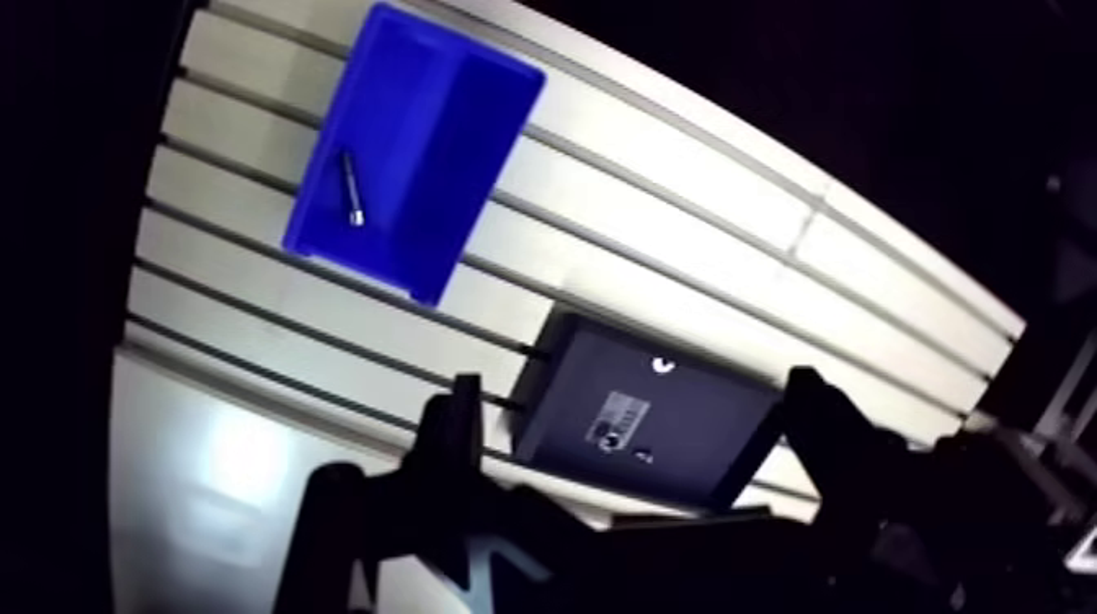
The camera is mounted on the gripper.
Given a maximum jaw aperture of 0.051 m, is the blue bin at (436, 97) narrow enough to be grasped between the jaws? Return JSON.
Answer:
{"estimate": false}
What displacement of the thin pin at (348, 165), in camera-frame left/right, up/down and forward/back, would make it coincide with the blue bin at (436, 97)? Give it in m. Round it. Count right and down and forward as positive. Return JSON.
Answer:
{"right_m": 0.06, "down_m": -0.04, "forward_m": -0.01}
